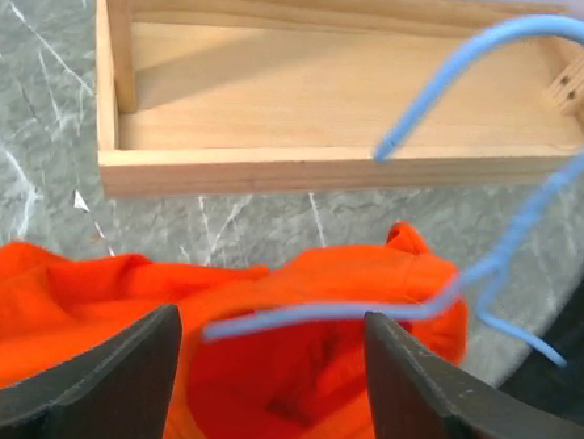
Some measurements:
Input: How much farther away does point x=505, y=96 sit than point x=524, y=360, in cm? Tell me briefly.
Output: About 43.3 cm further away.
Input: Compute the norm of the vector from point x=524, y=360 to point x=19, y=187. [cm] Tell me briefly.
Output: I get 42.0 cm.
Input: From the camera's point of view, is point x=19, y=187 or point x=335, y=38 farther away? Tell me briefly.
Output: Point x=335, y=38 is the more distant one.
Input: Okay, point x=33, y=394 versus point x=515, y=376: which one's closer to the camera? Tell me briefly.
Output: The closer one is point x=33, y=394.
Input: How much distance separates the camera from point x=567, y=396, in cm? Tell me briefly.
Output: It's 18.6 cm away.
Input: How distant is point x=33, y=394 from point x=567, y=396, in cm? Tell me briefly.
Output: Around 18.4 cm.
